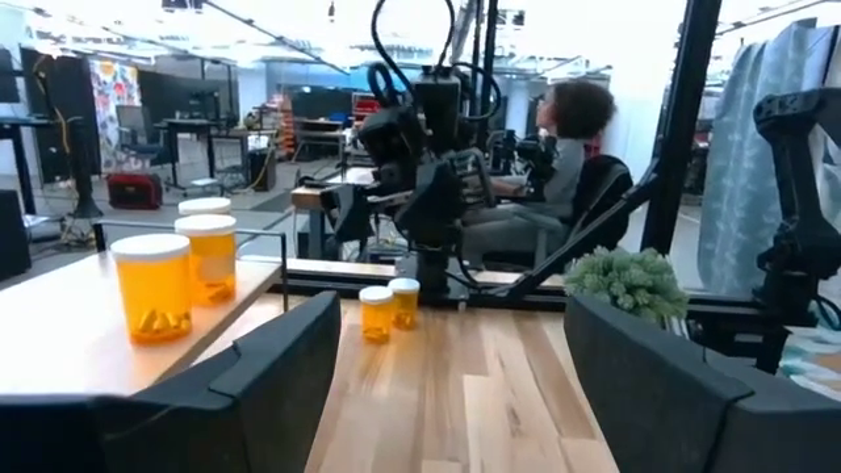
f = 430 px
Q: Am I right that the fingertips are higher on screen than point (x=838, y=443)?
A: yes
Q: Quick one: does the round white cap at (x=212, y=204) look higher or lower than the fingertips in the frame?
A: higher
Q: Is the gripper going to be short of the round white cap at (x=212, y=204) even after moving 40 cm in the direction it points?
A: no
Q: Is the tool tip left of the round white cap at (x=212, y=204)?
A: no
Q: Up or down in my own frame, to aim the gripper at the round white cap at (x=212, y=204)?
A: down
